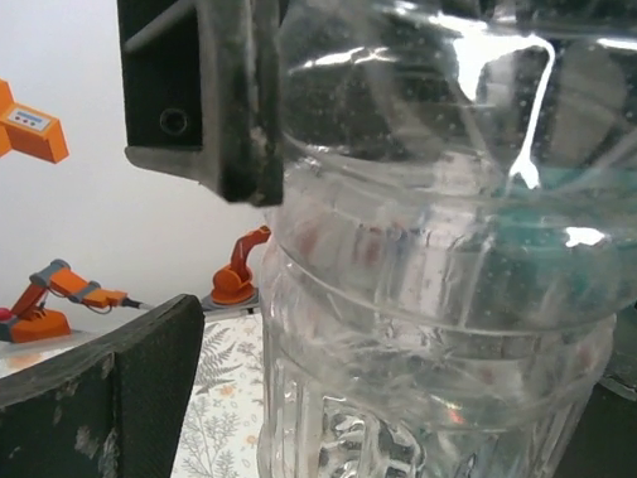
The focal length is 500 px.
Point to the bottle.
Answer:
[445, 356]

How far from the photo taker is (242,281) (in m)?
0.791

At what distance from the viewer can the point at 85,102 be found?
1.928 ft

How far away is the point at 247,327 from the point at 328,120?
616mm

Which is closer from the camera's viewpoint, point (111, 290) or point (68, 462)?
point (68, 462)

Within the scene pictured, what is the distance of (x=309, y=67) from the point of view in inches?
4.60

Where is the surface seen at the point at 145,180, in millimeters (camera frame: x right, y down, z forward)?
(-227, -76, 659)

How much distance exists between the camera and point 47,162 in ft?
2.011

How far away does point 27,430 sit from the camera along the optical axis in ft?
0.244

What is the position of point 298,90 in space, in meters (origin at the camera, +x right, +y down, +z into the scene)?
(-0.005, -0.036, 0.118)

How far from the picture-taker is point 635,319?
77.1cm

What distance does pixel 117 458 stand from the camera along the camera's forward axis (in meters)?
0.102

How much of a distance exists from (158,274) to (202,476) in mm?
316

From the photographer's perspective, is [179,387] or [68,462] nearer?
[68,462]

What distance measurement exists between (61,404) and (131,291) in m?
0.704

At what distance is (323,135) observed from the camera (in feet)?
0.404

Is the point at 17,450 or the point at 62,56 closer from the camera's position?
the point at 17,450
